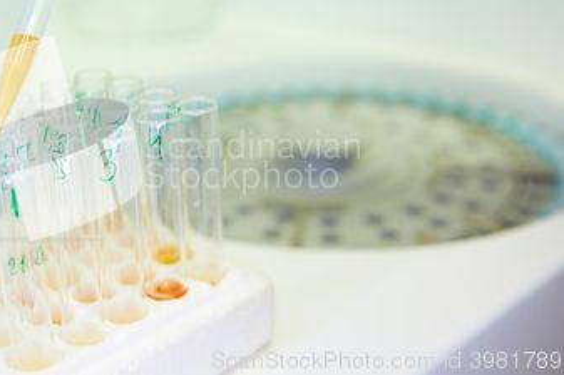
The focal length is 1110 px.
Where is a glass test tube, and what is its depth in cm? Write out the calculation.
Pixel: (74, 238)
Edge pixels: (64, 116), (82, 345)
Apparent span = √((82 - 64)² + (345 - 116)²) = 230 px
Physical span ≈ 8.2 cm
Distance = focal length · physical span / apparent span = 1110 · 8.2 / 230 = 39.6 cm
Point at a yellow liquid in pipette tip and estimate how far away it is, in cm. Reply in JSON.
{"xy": [10, 81], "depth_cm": 38.8}
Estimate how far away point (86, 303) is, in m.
0.403
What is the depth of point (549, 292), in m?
0.453
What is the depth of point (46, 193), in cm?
38.9
